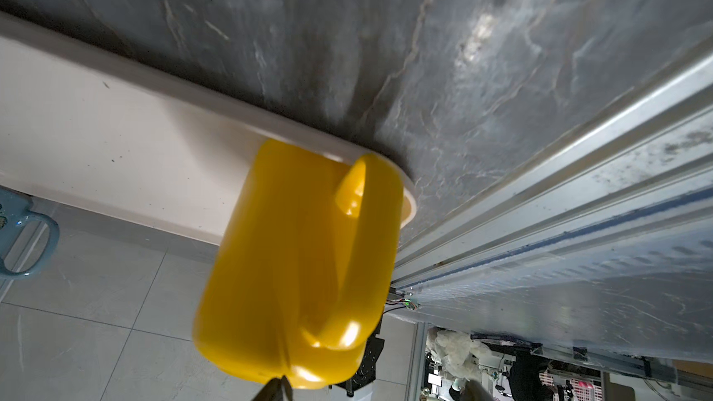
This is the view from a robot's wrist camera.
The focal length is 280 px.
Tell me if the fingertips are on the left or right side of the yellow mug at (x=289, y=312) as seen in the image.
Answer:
right
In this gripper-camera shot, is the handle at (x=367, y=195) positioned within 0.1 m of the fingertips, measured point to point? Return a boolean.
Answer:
true
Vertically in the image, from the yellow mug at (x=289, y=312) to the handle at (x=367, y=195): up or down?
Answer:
up
